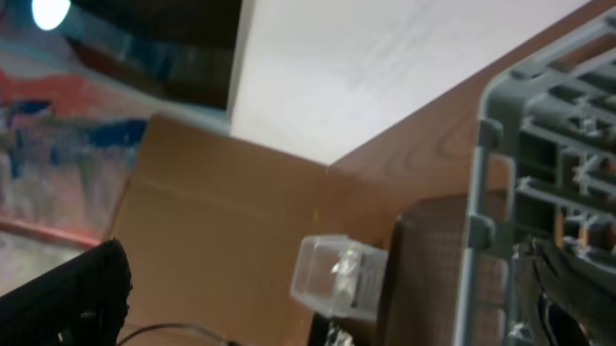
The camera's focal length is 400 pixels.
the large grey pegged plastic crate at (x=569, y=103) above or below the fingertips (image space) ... Above.
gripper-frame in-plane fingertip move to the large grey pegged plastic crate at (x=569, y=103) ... 236 millimetres right; 59 millimetres down.
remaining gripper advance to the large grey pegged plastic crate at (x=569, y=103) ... 271 millimetres.
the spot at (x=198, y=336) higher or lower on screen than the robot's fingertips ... Lower.
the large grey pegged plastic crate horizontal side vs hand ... Right.
